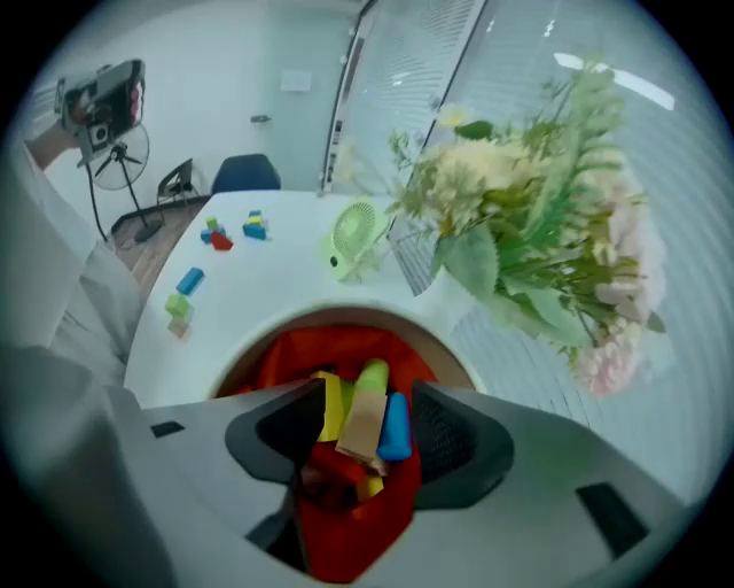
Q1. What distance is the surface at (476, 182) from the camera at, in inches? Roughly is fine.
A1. In camera coordinates, the surface at (476, 182) has a depth of 3 in.

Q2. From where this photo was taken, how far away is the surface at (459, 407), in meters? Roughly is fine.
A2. Measured from the camera, the surface at (459, 407) is 0.07 m away.

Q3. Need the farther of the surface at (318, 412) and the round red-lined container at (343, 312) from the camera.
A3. Between the round red-lined container at (343, 312) and the surface at (318, 412), the one that lies farther from the camera is the round red-lined container at (343, 312).

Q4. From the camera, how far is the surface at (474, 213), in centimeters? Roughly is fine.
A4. The depth of the surface at (474, 213) is 8 cm.

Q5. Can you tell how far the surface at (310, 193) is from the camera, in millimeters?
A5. Measured from the camera, the surface at (310, 193) is 596 mm away.

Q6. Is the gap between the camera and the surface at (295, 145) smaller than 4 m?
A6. Yes.

